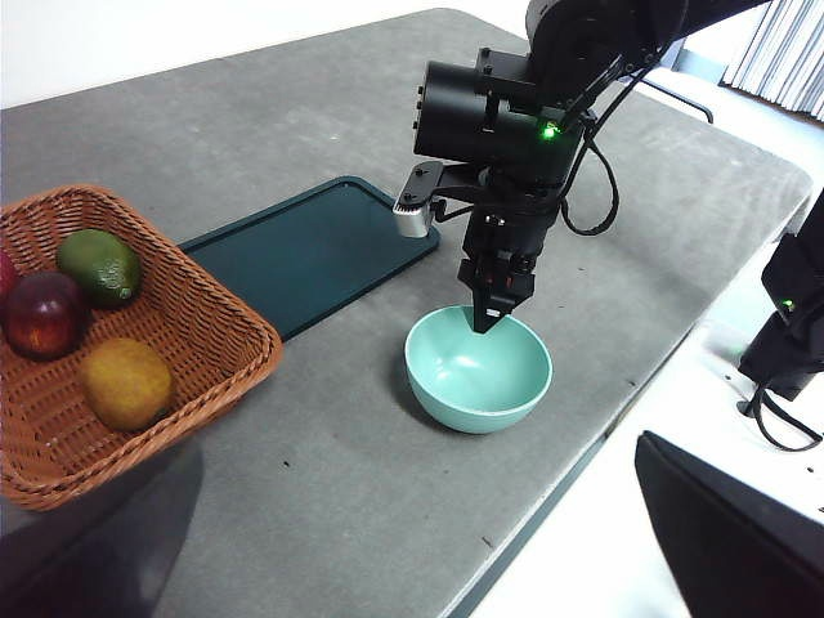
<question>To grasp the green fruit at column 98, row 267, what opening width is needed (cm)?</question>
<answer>approx. 4.7 centimeters</answer>
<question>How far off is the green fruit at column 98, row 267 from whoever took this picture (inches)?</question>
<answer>approx. 18.9 inches</answer>
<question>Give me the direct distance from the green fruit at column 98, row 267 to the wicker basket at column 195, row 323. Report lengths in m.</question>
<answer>approx. 0.089 meters</answer>
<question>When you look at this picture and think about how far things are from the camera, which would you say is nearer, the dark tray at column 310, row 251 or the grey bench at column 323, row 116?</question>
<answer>the dark tray</answer>
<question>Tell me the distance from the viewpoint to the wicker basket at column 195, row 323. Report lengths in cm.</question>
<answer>approx. 48.7 centimeters</answer>
